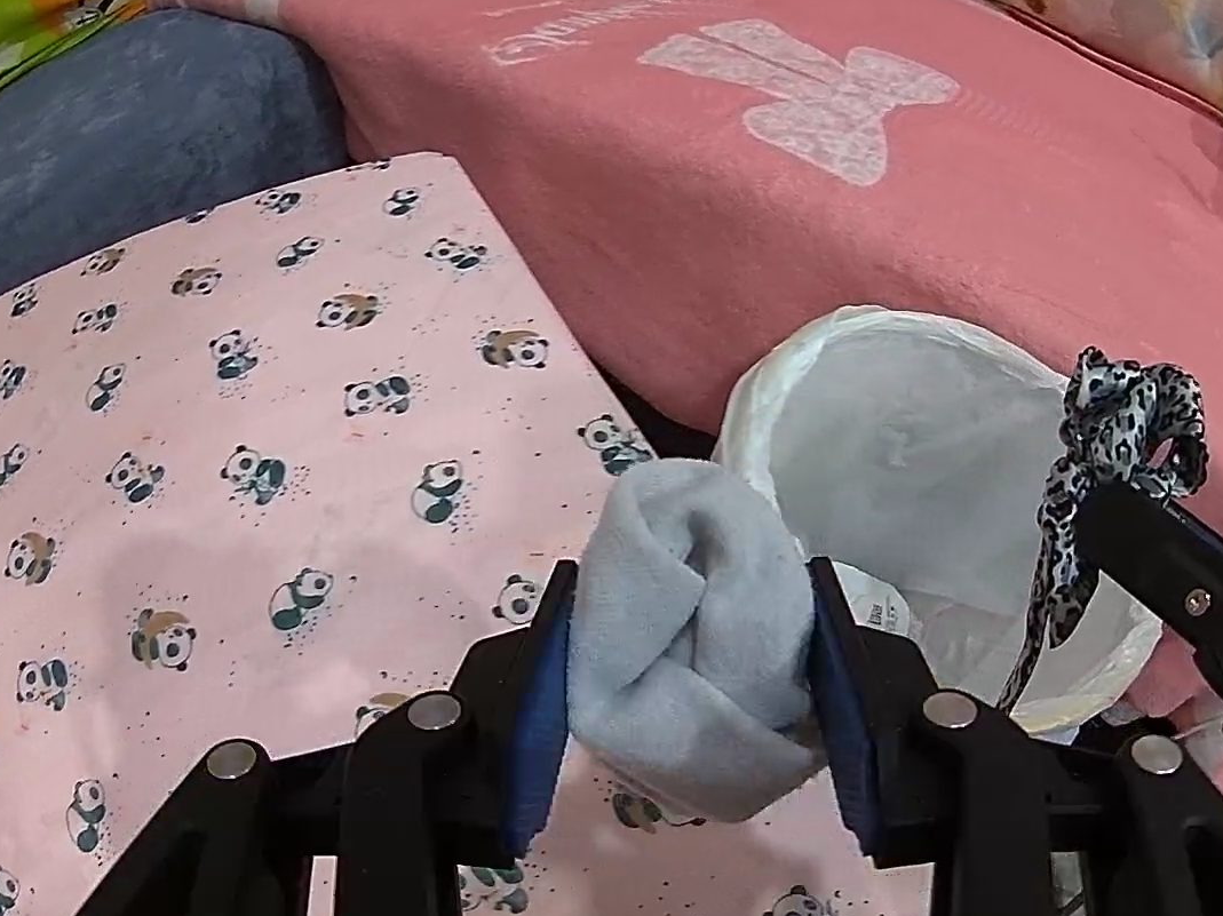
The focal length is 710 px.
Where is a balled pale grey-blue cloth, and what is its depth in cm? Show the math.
Position in the image: (699, 658)
Endpoints: (570, 650), (811, 633)
Apparent size = √((811 − 570)² + (650 − 633)²) = 242 px
Physical size ≈ 3.5 cm
Depth = focal length × physical size / apparent size = 710 × 3.5 / 242 = 10.3 cm
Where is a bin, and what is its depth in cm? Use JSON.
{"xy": [865, 349], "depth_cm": 40.0}
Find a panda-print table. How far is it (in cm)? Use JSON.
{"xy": [167, 520], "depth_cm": 25.2}
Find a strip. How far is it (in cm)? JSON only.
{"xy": [1128, 417], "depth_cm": 13.2}
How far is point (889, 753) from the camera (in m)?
0.070
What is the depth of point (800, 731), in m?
0.100
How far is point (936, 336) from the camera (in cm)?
39.9
